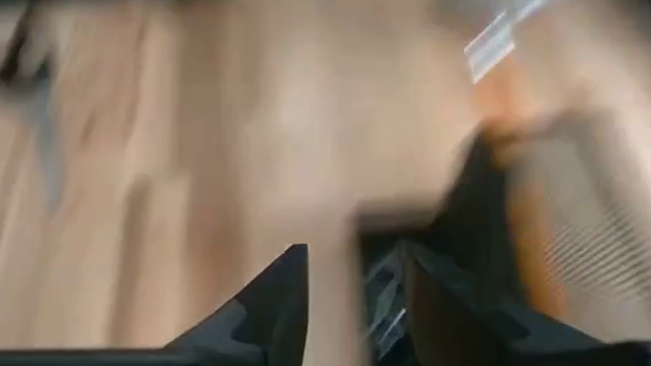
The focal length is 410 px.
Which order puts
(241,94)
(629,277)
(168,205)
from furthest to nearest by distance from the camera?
(241,94), (168,205), (629,277)

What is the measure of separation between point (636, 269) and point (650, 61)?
160mm

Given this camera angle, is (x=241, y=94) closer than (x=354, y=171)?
No

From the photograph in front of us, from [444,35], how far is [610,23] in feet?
0.41

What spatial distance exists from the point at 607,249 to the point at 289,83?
0.771ft

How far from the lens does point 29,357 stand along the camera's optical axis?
0.110 feet

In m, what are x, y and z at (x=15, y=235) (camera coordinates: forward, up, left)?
(0.269, -0.036, 0.210)

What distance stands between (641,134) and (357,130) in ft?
0.61

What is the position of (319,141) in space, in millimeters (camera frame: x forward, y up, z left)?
(283, 29, 4)

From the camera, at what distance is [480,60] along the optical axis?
0.996ft

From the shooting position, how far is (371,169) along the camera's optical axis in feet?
0.88

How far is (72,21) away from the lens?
14.35 inches

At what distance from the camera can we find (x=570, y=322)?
0.706ft

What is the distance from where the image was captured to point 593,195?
0.25 metres

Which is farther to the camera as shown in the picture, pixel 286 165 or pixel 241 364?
pixel 286 165

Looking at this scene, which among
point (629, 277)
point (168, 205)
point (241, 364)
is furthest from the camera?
point (168, 205)

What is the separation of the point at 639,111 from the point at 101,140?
37.9 cm

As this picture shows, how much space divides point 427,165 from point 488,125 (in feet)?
0.17

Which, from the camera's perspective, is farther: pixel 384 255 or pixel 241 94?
pixel 241 94

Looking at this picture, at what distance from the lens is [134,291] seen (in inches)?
9.62

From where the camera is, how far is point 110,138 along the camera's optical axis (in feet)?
0.98

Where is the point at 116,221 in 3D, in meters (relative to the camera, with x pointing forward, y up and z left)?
(0.267, -0.026, 0.140)

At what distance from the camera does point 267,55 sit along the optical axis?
12.78 inches
